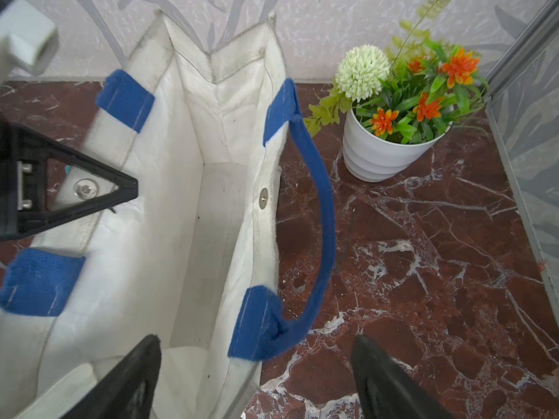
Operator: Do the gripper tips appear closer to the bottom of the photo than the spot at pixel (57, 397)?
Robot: no
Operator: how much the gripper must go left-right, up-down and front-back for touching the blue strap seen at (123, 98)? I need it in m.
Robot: 0.11 meters to the left, 0.08 meters up, 0.15 meters forward
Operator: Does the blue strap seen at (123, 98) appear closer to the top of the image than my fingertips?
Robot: yes
